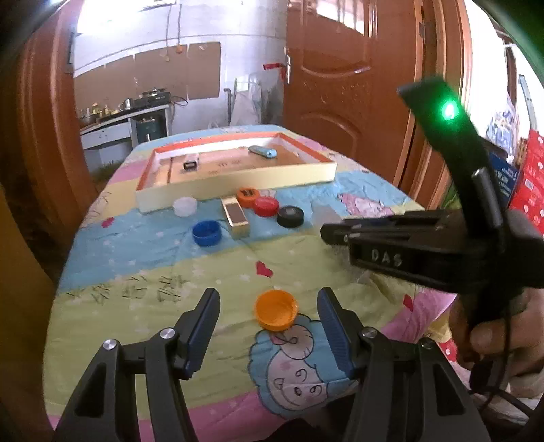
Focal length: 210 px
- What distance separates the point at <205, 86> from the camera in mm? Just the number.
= 1639
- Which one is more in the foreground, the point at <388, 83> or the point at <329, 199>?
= point at <329, 199>
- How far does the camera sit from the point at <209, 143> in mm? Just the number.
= 419
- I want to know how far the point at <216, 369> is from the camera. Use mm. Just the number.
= 111
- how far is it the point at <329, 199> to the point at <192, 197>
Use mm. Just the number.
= 185
